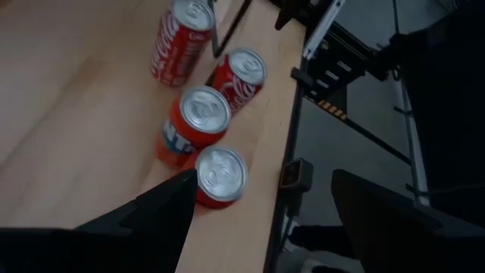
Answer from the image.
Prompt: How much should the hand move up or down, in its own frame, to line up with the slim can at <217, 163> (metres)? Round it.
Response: down: 0.05 metres

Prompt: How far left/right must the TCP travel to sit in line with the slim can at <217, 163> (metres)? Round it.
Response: left: 0.04 metres

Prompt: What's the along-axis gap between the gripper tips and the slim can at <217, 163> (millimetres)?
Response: around 118 millimetres

